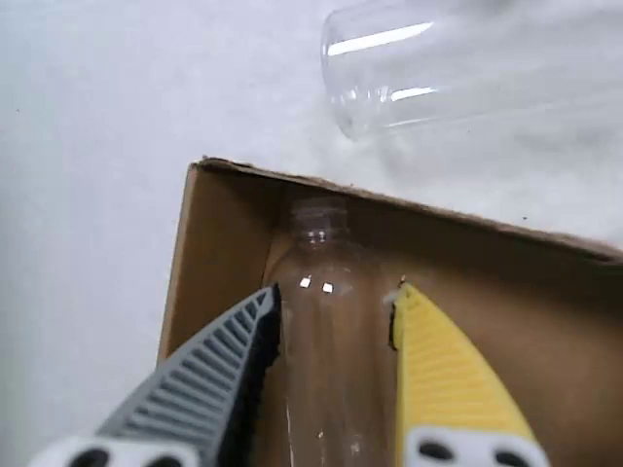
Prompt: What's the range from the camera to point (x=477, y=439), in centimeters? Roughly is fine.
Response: ~8 centimeters

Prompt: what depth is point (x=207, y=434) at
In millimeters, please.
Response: ~81 millimeters

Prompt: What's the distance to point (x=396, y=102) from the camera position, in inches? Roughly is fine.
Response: ~6 inches

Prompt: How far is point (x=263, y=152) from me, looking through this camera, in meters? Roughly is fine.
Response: ~0.19 meters

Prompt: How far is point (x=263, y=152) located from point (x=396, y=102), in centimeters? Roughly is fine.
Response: ~6 centimeters

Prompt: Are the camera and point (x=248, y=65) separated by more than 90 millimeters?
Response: yep

